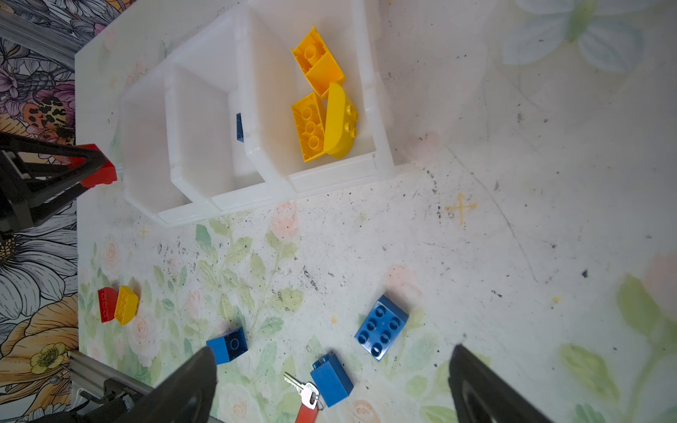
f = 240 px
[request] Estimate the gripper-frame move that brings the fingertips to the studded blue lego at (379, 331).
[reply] right: 4.4cm, then down: 10.4cm, then forward: 9.9cm
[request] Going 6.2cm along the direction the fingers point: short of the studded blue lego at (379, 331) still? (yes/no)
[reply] yes
